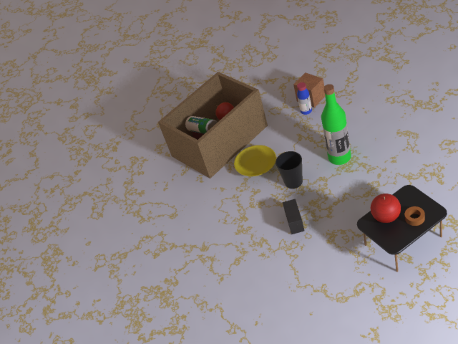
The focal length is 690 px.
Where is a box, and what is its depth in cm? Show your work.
Pixel: (293, 216)
Endpoints: (288, 201), (298, 232)
Apparent size = sqrt((298 - 288)^2 + (232 - 201)^2) = 33 px
Physical size ≈ 10.2 cm
Distance from the camera = focal length * physical size / apparent size = 690 * 10.2 / 33 = 213.3 cm
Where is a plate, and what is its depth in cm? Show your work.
Pixel: (255, 160)
Endpoints: (235, 160), (275, 160)
Apparent size = 275 - 235 = 40 px
Physical size ≈ 13.8 cm
Distance from the camera = focal length * physical size / apparent size = 690 * 13.8 / 40 = 238.1 cm
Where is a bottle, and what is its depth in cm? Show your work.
Pixel: (335, 129)
Endpoints: (323, 126), (345, 122)
Apparent size = sqrt((345 - 323)^2 + (126 - 122)^2) = 22 px
Physical size ≈ 7.0 cm
Distance from the camera = focal length * physical size / apparent size = 690 * 7.0 / 22 = 219.5 cm
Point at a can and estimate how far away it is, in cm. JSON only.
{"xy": [200, 124], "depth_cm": 233.4}
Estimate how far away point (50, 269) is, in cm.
223.3
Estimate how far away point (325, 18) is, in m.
2.83
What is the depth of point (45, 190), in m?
2.50
